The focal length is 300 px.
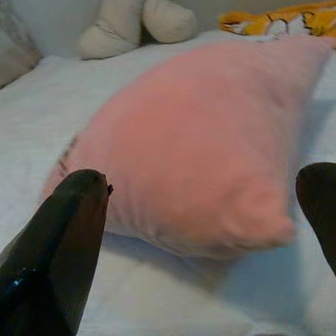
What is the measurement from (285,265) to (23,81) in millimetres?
1002

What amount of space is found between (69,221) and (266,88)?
0.849 feet

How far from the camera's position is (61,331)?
68 mm

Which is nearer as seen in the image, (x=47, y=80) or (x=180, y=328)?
(x=180, y=328)

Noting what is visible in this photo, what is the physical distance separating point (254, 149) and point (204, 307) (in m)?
0.137

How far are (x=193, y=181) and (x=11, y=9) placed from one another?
50.03 inches

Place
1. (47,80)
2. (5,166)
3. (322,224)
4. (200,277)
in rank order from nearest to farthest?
(322,224), (200,277), (5,166), (47,80)

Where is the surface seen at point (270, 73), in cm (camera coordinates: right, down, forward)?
(10.6, -9.7, 30.2)

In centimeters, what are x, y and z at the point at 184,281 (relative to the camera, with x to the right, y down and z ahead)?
(1.5, 10.1, 26.5)

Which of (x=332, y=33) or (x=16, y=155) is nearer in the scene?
(x=16, y=155)

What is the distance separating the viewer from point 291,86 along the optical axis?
1.010ft

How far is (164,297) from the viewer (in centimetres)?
25.8

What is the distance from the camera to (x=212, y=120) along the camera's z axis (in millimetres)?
242

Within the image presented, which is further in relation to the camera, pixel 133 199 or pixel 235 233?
pixel 133 199

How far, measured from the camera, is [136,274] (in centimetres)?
27.8

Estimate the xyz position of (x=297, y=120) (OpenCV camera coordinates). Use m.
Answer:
(0.131, -0.048, 0.297)

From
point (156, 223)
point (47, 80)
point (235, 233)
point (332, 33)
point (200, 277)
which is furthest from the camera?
point (47, 80)

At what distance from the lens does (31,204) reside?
15.37 inches

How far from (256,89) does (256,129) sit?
55 millimetres

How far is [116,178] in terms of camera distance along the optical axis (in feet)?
0.792

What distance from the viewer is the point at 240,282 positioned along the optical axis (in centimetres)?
25.8

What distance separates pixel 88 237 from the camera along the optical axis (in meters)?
0.082

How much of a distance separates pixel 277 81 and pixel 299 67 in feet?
0.200
